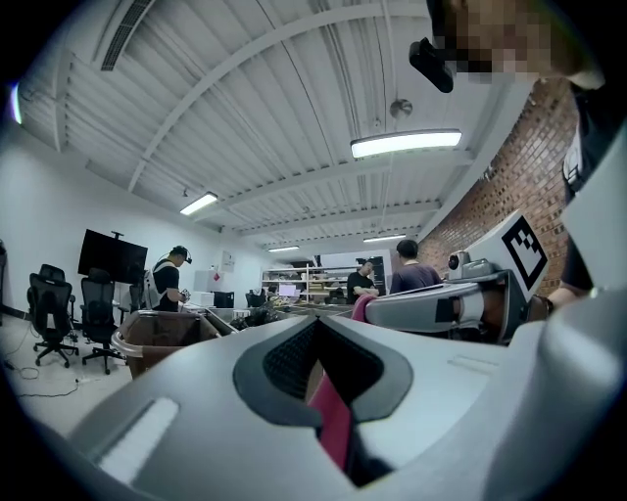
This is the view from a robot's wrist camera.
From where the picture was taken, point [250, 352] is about 5.7cm away.
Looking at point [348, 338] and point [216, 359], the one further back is point [348, 338].
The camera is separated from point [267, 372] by 5.3cm.
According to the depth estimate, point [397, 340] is 6.2cm from the camera.
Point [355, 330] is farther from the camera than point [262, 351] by 2.1cm.
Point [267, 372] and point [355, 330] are 5.3cm apart.
